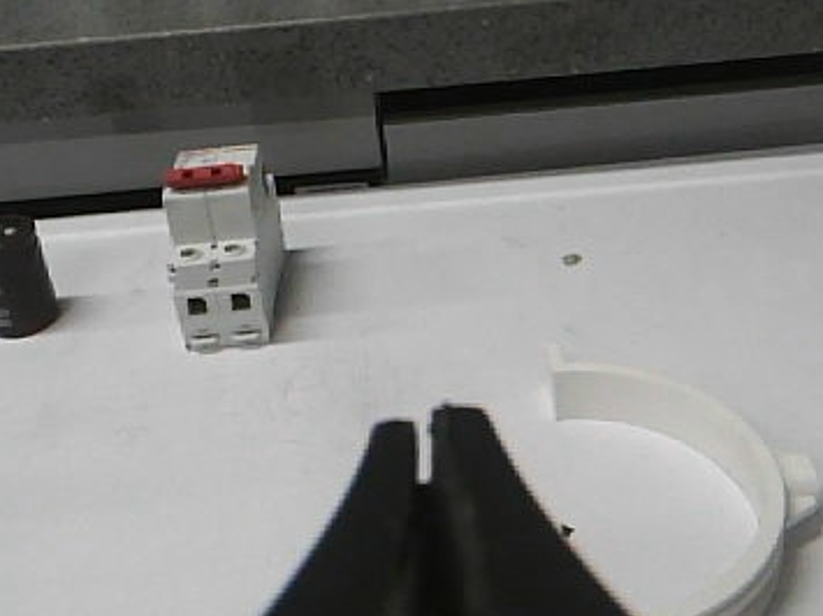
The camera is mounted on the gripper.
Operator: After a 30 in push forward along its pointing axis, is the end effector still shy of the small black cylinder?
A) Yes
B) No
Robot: B) No
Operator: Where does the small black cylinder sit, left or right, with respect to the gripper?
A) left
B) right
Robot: A) left
